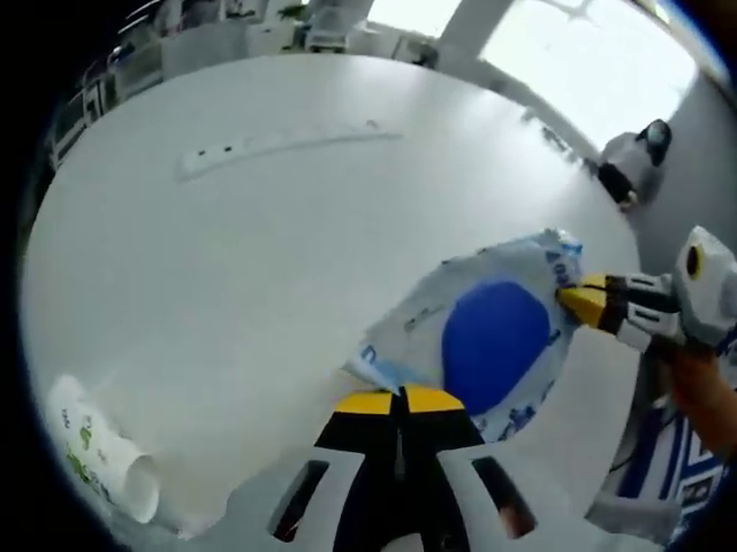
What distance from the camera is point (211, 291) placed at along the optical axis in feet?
0.442

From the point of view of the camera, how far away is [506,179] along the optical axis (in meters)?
0.348

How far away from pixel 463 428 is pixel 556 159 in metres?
0.943

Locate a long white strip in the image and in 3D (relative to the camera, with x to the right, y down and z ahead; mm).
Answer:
(282, 144), at (-122, -156, 222)

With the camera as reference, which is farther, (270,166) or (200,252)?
(270,166)

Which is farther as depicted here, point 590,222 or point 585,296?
point 590,222

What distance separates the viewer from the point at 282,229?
0.175m

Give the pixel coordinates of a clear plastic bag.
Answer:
(484, 334)

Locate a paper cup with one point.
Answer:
(98, 454)

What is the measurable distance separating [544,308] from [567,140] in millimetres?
2187

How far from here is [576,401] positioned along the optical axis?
192 millimetres

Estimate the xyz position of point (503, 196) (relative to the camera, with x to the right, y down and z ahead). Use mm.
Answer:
(163, -128, 315)

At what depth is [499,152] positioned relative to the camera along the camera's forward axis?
0.407 m

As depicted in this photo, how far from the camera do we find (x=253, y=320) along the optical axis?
0.138 meters

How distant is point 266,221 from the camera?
17.3cm

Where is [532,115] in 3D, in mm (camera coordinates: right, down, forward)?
(731, -876, 894)

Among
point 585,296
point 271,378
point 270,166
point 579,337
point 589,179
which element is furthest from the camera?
point 589,179

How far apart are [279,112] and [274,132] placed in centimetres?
6.6

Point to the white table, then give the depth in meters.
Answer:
(265, 253), 0.161 meters

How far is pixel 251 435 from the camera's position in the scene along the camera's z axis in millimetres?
106

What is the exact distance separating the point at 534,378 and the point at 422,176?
0.237 m
